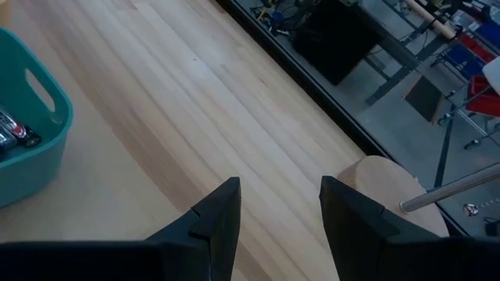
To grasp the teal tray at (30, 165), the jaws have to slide left.
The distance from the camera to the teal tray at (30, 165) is 129 millimeters.
